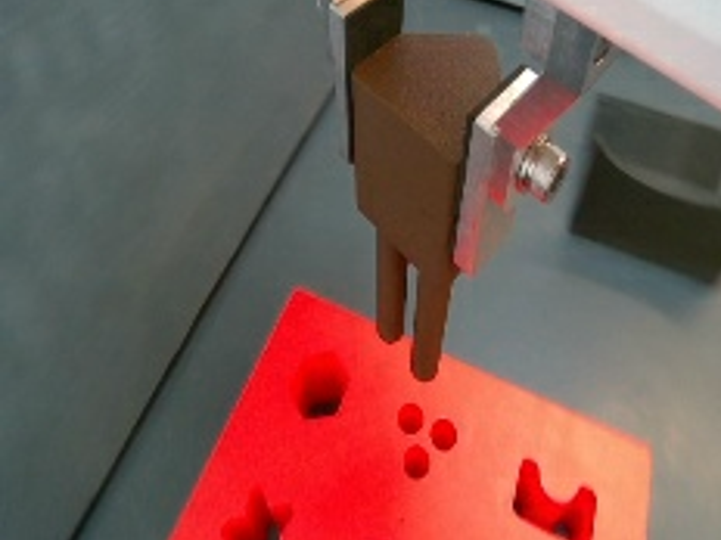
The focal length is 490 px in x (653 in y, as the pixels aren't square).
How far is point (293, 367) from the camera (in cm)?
29.8
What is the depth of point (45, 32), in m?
0.315
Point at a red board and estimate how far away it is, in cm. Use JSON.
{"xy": [511, 522], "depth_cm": 25.5}
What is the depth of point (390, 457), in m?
0.272
